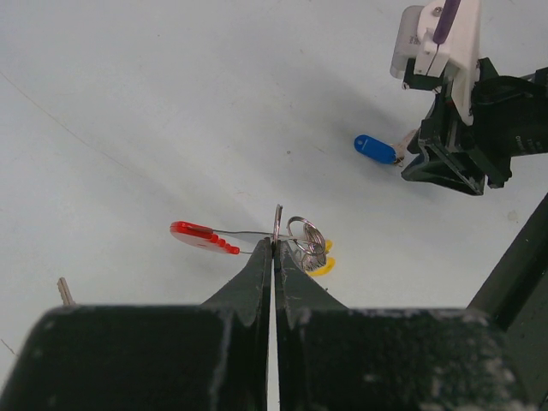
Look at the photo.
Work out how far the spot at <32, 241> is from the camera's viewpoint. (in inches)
13 in
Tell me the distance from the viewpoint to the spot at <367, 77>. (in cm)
40 cm
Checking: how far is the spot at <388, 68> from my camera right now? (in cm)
40 cm
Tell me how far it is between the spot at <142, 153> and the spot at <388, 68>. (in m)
0.31 m
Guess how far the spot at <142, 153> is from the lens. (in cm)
37 cm
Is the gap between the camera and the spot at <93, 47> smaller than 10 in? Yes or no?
no
